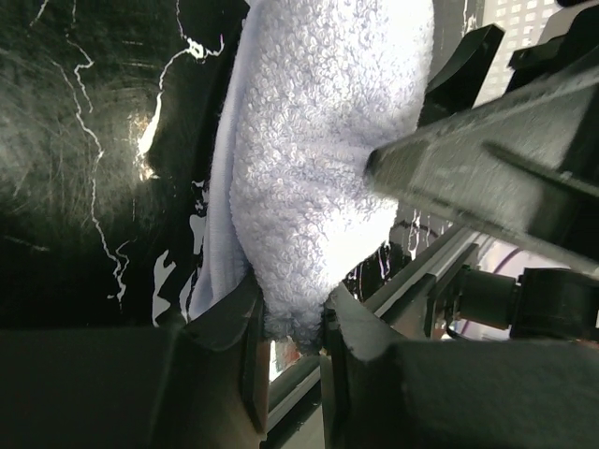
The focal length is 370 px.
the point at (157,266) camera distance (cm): 11.9
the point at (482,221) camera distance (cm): 11.4
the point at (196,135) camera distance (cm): 12.3
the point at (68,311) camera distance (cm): 9.9
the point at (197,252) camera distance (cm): 13.1
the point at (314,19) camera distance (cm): 11.0
